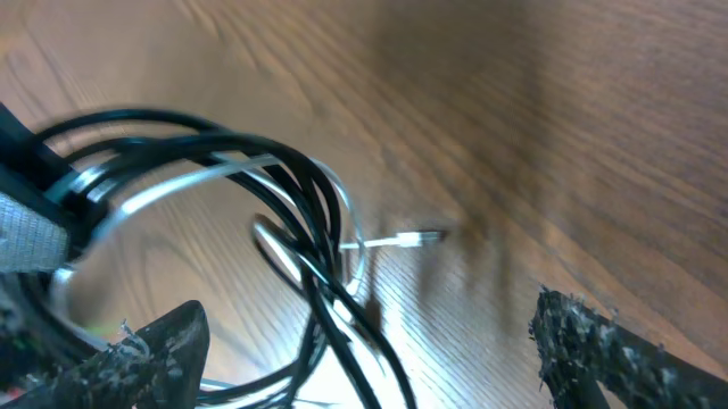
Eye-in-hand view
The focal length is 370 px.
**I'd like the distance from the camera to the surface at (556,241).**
Approximately 21.7cm

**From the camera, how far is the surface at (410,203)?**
Approximately 26.2cm

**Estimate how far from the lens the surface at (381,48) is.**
Approximately 29.7cm

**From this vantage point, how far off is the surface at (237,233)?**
Approximately 33.1cm

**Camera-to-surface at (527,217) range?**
Approximately 22.6cm

